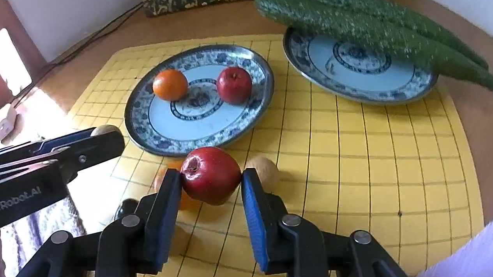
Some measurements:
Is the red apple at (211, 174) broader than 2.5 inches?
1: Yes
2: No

2

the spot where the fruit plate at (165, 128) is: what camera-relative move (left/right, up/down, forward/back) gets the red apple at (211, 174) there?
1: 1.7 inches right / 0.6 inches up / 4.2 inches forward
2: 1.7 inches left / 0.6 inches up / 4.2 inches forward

2

